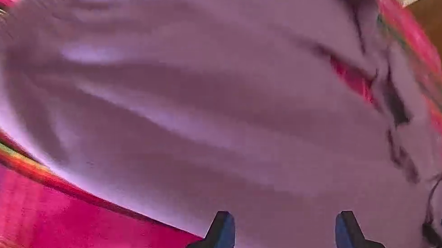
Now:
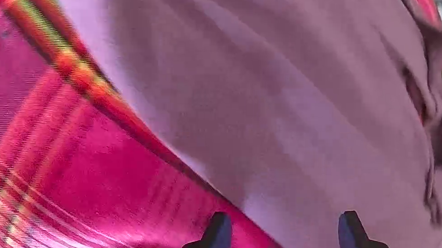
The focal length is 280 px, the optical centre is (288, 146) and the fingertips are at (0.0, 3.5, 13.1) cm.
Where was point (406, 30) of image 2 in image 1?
[317, 9]
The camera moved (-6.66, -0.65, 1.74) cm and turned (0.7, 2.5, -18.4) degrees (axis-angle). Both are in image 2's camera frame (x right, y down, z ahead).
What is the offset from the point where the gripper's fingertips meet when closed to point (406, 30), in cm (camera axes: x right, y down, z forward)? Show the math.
Same point in image 1: (317, 9)
Lens distortion: too large to triangulate
Estimated depth ≈ 27.9 cm
Right of the camera ≈ 13.4 cm
Down from the camera ≈ -13.3 cm
Offset = (right, down, depth) − fingertips = (13.4, -13.3, 27.9) − (0.0, 3.5, 13.1) = (13.4, -16.8, 14.8) cm
Between the fingers? no
